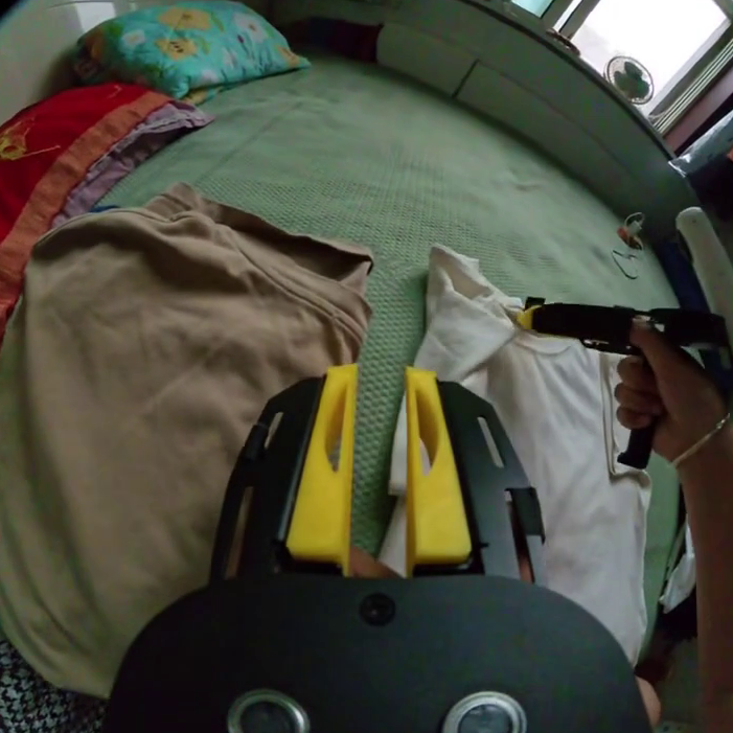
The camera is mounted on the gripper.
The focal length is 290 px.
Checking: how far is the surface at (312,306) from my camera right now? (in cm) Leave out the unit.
22.3
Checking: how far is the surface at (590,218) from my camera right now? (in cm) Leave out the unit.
80.6
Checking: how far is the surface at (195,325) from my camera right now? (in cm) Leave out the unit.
19.4
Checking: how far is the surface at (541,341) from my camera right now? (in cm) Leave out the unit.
38.1
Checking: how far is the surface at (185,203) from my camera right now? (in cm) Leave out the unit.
21.4
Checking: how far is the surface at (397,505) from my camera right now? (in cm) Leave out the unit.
24.5
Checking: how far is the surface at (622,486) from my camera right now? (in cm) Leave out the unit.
33.7
